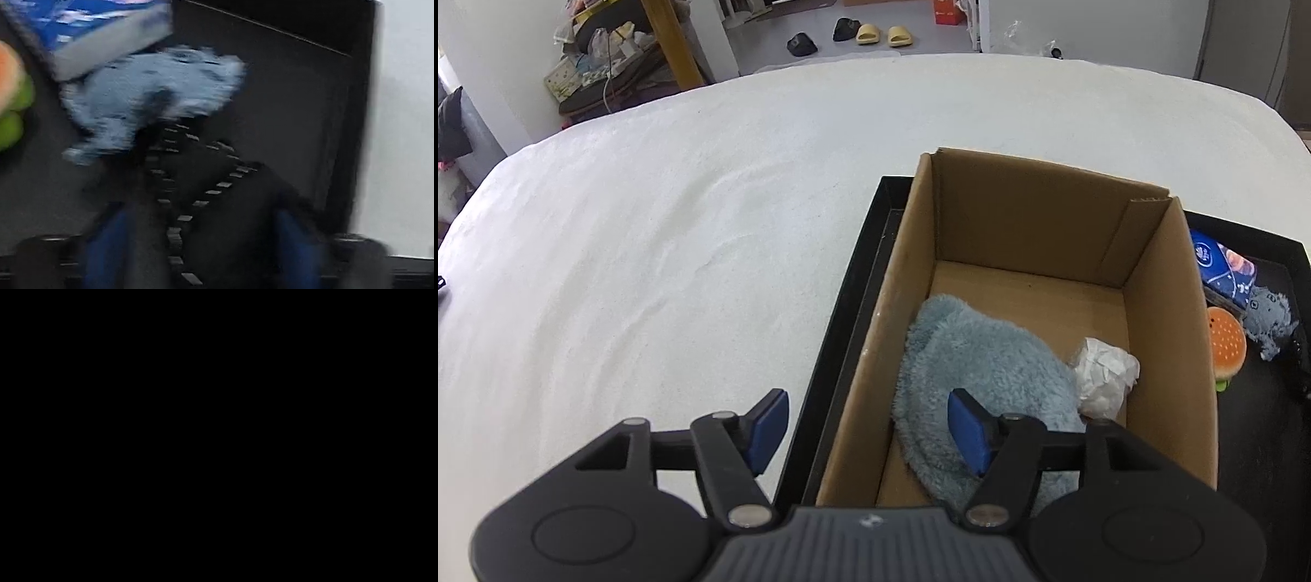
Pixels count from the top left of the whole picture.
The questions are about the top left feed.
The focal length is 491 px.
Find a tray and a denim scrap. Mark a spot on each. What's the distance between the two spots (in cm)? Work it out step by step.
Tray: at (286, 32), depth ≈ 23.8 cm
Denim scrap: at (149, 97), depth ≈ 16.8 cm
Difference in the image plane ≈ 6.8 cm
Depth difference = 23.8 - 16.8 = 7.0 cm
Distance = √(difference in the image plane² + depth difference²) = √(6.8² + 7.0²) = 9.8 cm
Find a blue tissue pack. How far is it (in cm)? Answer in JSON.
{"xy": [82, 8], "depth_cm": 18.6}
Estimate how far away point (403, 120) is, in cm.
21.8
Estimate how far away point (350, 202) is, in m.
0.143
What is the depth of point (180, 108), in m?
0.169
